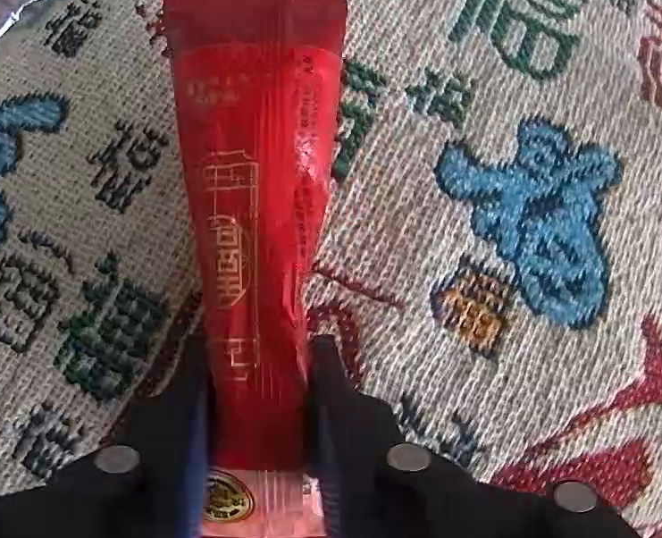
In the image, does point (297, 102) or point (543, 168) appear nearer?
point (297, 102)

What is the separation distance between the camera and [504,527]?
73 mm

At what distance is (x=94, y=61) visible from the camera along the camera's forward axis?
14.2 centimetres

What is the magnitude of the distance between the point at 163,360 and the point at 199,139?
5.4 cm

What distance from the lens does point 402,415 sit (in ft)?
0.422

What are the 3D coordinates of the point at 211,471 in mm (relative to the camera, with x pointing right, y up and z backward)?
(-22, -40, -100)

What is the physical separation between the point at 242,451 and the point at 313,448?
1.3 cm

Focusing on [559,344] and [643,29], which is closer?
[559,344]

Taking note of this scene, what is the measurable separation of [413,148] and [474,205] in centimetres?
2.2

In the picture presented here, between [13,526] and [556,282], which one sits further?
[556,282]

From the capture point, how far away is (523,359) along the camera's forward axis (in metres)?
0.135

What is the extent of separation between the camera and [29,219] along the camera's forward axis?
0.130 metres

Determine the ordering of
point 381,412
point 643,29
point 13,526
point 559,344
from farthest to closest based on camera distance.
1. point 643,29
2. point 559,344
3. point 381,412
4. point 13,526

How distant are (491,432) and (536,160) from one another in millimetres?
75

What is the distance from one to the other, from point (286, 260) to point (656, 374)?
0.114 metres

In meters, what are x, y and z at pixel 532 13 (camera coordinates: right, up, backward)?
(0.069, 0.081, -0.160)

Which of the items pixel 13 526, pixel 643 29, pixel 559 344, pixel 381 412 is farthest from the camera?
pixel 643 29

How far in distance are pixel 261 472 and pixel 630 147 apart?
0.458ft

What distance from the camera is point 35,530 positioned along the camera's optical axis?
61 mm

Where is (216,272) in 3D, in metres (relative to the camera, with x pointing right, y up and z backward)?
(-0.021, -0.001, -0.102)

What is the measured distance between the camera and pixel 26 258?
12.8 cm

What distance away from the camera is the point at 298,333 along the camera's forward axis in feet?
0.338

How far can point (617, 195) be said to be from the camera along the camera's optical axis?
5.86 inches
